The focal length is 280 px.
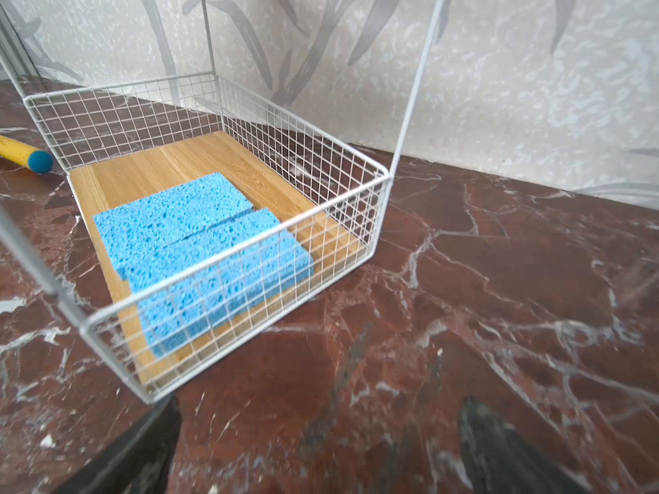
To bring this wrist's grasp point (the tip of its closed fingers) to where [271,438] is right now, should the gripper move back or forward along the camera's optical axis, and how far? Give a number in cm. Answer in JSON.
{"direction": "forward", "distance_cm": 6.5}

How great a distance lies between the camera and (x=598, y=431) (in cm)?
17.8

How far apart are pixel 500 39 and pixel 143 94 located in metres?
0.61

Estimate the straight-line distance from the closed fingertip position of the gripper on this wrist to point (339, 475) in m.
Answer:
0.09

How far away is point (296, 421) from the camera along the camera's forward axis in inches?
6.52

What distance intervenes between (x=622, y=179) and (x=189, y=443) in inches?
21.56

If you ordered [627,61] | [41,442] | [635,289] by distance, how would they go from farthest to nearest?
[627,61] → [635,289] → [41,442]

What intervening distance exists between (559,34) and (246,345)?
0.44 m

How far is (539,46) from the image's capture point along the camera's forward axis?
0.34 m

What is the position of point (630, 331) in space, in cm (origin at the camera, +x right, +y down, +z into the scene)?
(23.6, 6.2, 23.1)

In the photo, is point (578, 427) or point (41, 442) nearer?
point (41, 442)

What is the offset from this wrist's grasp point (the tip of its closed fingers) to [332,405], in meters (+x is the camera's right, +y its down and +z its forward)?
(0.007, 0.042, 0.080)

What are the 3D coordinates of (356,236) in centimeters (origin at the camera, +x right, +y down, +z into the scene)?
(2.5, -0.9, 27.2)

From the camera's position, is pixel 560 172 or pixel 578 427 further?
pixel 560 172

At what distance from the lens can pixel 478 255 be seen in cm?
27.7

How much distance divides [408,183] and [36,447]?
382 mm

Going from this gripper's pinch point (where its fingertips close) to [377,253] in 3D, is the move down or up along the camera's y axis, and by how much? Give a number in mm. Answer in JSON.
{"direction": "up", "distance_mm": 45}

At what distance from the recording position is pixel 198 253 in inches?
8.34

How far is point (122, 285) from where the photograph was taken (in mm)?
206

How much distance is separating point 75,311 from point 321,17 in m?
0.43

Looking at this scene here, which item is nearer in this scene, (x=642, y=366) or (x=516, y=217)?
(x=642, y=366)

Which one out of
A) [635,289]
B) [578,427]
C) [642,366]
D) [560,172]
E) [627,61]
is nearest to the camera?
[578,427]

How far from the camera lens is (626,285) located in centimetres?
26.5

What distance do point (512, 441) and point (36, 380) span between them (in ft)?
0.83

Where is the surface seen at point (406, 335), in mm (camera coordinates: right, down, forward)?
(57, 63, 211)

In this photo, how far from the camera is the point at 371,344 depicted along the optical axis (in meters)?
0.20

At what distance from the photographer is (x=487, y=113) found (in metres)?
0.39
